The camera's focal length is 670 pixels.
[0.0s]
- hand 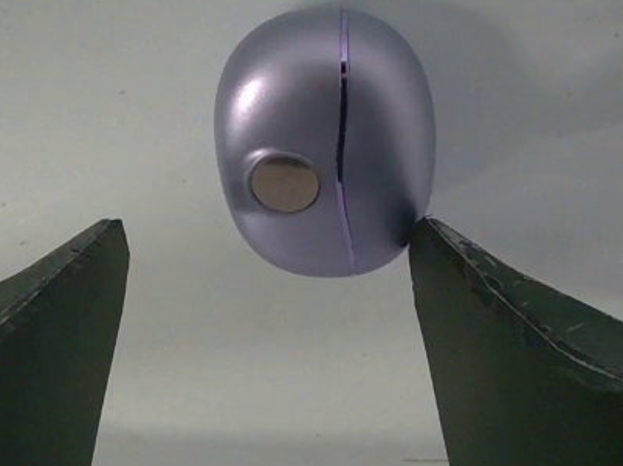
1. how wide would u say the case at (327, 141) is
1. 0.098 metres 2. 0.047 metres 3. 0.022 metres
2
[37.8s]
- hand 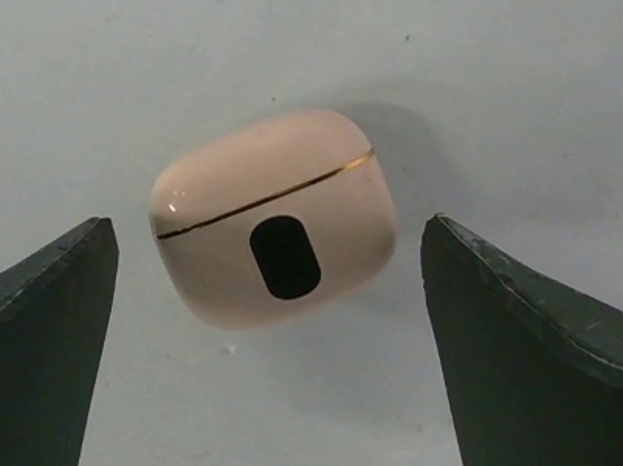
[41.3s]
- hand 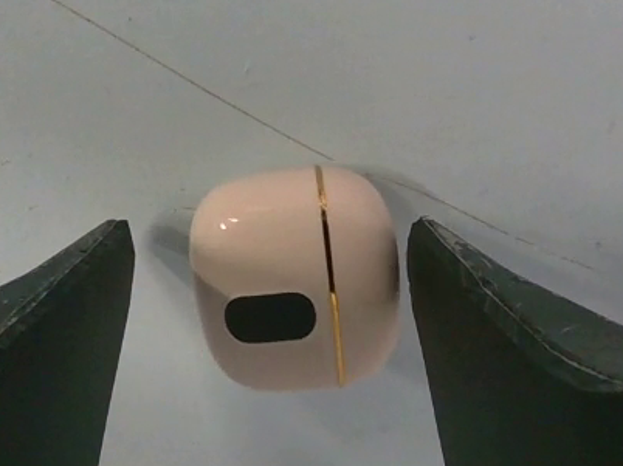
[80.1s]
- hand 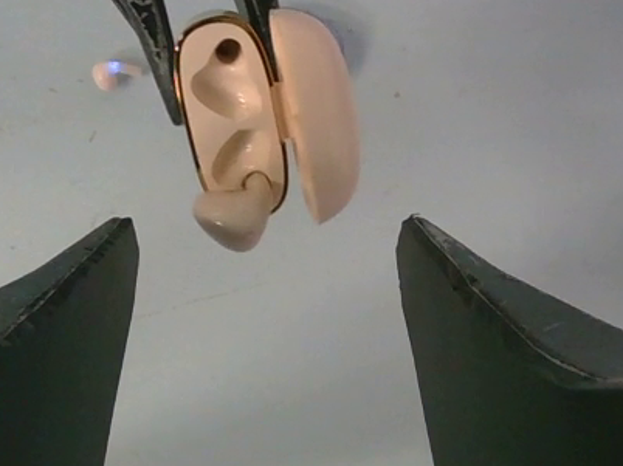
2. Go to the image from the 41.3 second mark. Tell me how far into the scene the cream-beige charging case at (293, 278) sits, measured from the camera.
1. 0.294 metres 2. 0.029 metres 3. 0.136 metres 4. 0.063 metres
3
